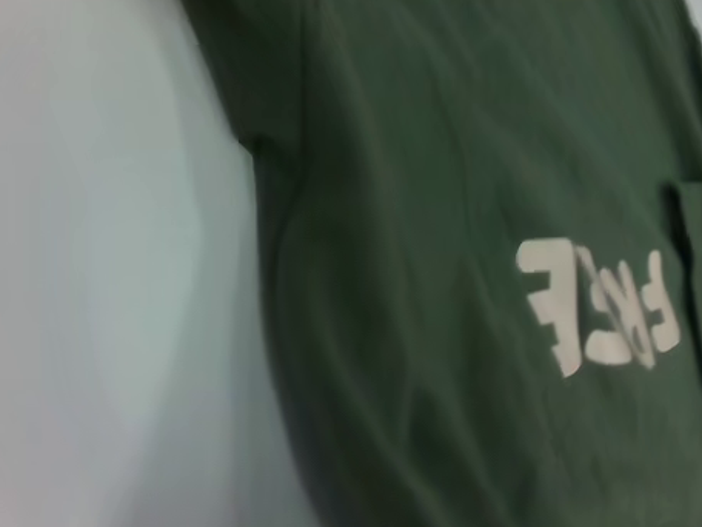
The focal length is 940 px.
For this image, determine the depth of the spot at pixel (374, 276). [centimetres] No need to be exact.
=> 25 centimetres
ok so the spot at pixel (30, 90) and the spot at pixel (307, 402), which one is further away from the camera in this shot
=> the spot at pixel (307, 402)
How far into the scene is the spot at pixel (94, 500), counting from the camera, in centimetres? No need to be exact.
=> 19 centimetres
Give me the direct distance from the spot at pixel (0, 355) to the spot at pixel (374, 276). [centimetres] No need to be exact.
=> 10 centimetres
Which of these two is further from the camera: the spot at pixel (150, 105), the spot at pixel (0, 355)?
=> the spot at pixel (150, 105)
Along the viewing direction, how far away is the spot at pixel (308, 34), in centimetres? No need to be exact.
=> 26 centimetres
